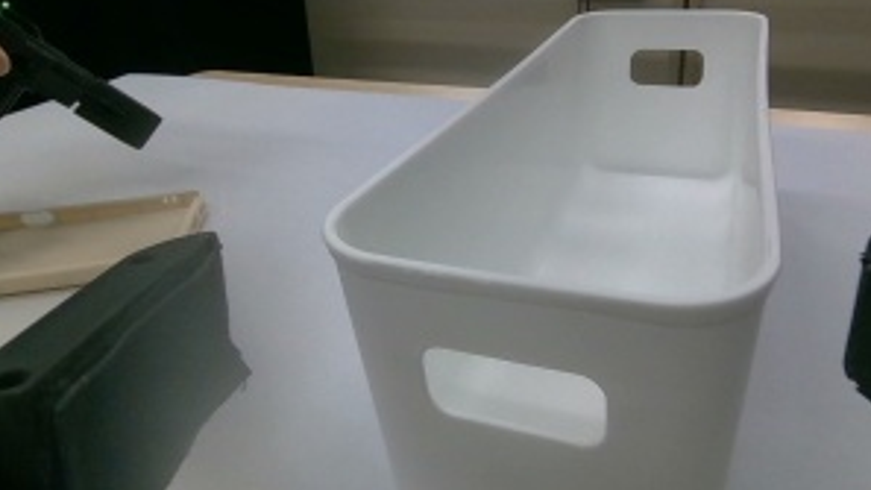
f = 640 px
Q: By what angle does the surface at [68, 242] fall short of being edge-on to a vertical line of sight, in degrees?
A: approx. 89 degrees
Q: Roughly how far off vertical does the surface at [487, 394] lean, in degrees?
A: approx. 88 degrees
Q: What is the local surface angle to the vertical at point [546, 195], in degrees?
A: approx. 2 degrees
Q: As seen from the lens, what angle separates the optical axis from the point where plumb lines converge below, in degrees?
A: approx. 59 degrees
